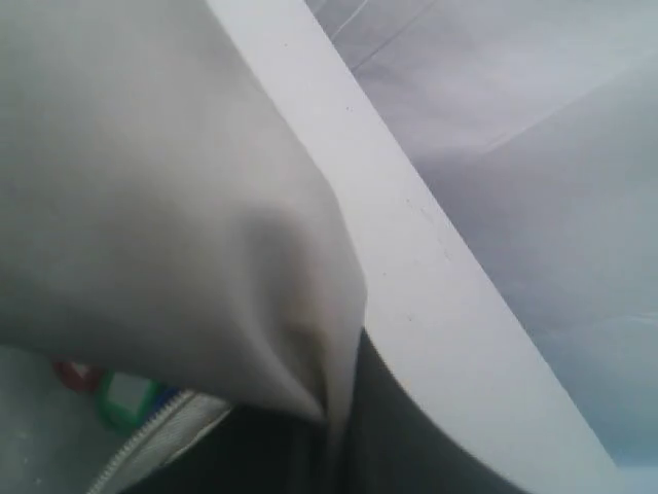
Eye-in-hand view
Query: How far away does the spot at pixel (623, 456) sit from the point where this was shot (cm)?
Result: Approx. 67.2cm
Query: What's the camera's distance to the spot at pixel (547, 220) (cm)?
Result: Approx. 57.6cm
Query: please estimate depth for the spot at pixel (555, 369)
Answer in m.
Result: Approx. 0.671m
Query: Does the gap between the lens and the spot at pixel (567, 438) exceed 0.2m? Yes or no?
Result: Yes
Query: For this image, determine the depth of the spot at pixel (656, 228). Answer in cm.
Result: Approx. 50.8cm
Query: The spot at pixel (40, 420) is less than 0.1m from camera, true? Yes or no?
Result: No
